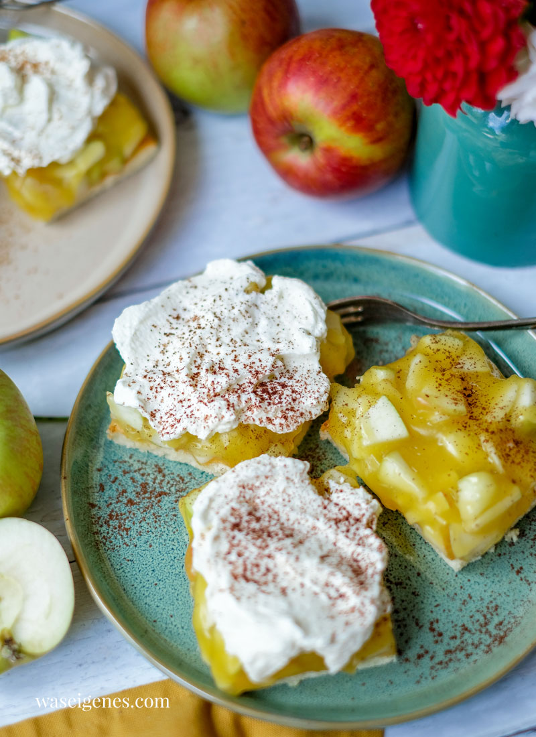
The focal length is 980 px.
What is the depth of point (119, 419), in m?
0.400
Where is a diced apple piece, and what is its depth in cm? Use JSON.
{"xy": [475, 496], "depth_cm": 35.7}
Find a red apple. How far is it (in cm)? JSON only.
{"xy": [332, 114], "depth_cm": 41.7}
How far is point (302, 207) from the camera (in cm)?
47.6
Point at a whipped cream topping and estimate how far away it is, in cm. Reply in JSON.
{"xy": [289, 564], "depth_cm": 35.2}
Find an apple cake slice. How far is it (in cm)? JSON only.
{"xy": [225, 367], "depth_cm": 38.7}
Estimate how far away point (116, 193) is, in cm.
47.3
